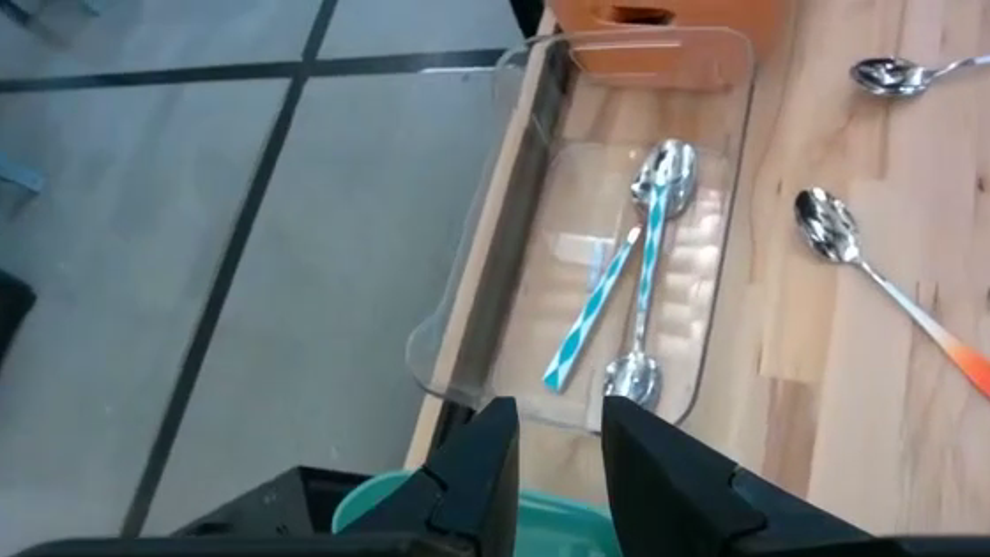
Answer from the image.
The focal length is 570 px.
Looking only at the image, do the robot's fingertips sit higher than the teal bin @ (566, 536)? Yes.
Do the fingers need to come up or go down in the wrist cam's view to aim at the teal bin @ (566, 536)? Down.
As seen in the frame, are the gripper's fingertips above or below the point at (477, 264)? Below.
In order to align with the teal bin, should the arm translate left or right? Right.
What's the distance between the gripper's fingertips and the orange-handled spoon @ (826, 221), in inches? 13.2 inches.
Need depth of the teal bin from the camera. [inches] 14.7 inches.
